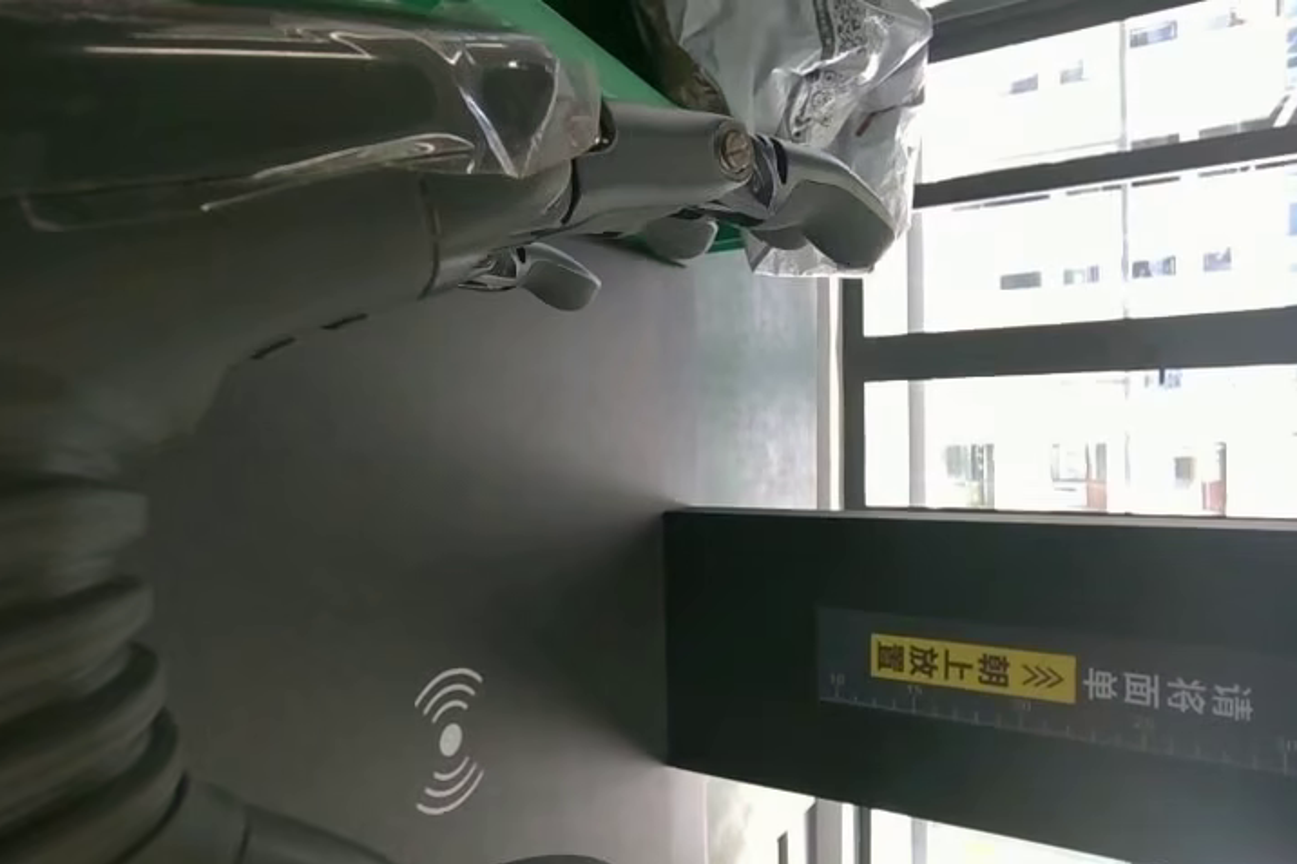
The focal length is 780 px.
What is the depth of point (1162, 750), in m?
0.319
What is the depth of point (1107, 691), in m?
0.330
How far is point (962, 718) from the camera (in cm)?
35.9
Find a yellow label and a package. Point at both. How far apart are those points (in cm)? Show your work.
Yellow label: pixel (1027, 674), depth ≈ 34.6 cm
Package: pixel (739, 49), depth ≈ 30.5 cm
Difference across the image ≈ 28.9 cm
Depth difference = 34.6 - 30.5 = 4.1 cm
Straight-line distance = √(difference across the image² + depth difference²) = √(28.9² + 4.1²) = 29.2 cm
